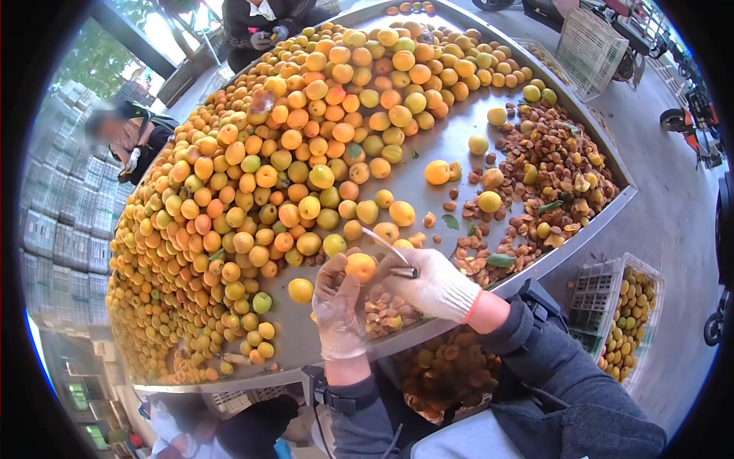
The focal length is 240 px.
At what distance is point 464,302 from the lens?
243 millimetres

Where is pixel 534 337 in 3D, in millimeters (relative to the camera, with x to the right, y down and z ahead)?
(202, 136, 231)

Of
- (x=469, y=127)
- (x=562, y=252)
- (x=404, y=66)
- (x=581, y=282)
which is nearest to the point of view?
(x=562, y=252)

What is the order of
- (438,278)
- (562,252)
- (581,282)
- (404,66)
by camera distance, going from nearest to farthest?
(438,278)
(562,252)
(404,66)
(581,282)

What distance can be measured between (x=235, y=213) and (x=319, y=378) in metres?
0.345

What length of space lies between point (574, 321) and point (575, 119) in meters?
0.700

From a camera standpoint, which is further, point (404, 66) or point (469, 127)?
point (469, 127)

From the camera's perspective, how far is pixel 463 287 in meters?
0.255

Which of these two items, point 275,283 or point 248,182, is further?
point 275,283

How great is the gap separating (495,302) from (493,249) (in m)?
0.179

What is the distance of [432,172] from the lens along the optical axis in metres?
0.425

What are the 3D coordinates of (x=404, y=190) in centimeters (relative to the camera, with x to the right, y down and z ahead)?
(5.4, -8.6, 47.9)

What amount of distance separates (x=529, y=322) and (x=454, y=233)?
22.1 centimetres

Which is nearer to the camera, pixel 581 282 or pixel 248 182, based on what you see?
pixel 248 182

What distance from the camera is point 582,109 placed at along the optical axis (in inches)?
14.51

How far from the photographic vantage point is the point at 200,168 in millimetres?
358

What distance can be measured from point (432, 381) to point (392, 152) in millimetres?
536

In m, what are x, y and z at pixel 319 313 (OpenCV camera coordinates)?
(-0.074, 0.105, 0.282)

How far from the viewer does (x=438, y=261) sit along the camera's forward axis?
10.80 inches

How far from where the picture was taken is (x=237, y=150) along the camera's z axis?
38.0cm

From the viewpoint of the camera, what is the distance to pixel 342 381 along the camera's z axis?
0.887 feet

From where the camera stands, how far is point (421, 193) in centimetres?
46.7

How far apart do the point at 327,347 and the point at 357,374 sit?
0.197 ft
